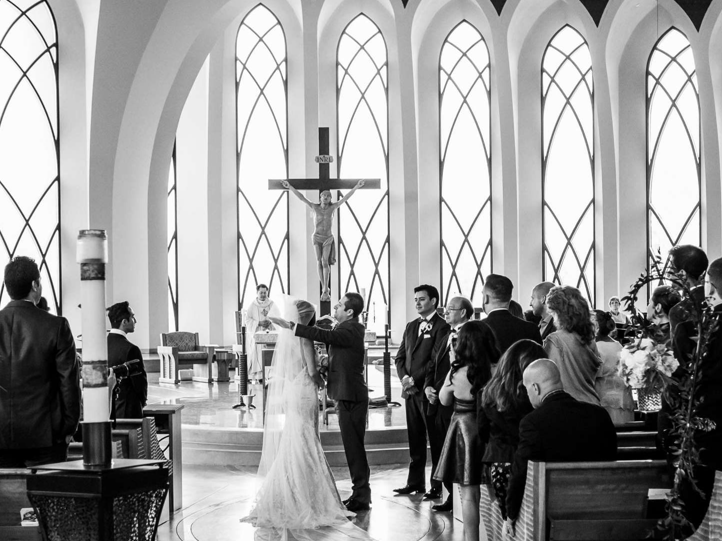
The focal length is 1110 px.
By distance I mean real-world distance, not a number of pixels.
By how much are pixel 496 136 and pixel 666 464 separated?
13.9m

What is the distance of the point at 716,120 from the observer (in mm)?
18429

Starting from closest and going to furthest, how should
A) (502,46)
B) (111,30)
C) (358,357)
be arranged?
(358,357)
(111,30)
(502,46)

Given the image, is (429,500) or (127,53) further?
(127,53)

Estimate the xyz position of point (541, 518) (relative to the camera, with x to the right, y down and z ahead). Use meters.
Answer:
(0.80, 1.11, 4.97)

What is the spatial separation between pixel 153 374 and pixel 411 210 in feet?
16.6

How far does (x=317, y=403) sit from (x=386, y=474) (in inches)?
85.8

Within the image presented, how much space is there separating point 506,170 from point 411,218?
185 centimetres

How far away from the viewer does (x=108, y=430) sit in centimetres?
289

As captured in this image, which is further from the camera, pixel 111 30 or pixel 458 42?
pixel 458 42

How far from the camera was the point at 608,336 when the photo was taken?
811cm

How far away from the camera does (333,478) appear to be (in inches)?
305

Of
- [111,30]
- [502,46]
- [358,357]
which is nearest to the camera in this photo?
[358,357]

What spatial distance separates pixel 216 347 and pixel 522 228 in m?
5.77

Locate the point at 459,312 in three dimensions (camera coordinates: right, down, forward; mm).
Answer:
(630, 269, 7178)

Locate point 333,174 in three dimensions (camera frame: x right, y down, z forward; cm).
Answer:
(-44, -155, 1790)

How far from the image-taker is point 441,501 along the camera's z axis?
311 inches

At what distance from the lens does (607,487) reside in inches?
199

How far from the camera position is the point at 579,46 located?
19.1 m

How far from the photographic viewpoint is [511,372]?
539cm

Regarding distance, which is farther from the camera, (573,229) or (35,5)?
(573,229)

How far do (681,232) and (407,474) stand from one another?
448 inches

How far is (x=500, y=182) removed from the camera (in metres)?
18.4
